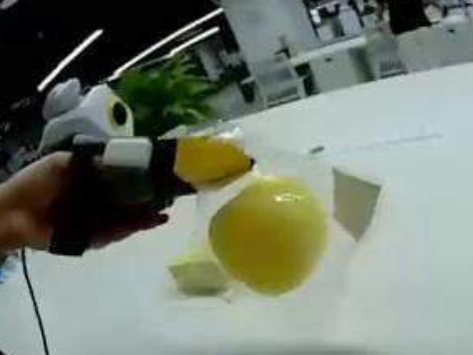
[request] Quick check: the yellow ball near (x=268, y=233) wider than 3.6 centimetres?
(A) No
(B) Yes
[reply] B
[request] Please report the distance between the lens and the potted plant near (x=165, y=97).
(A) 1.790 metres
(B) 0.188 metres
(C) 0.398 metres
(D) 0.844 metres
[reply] D
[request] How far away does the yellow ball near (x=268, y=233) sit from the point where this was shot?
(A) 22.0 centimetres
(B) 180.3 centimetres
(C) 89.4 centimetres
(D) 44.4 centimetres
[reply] A
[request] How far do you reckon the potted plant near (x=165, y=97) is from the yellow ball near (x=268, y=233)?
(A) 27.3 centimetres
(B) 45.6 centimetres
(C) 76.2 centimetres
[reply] C
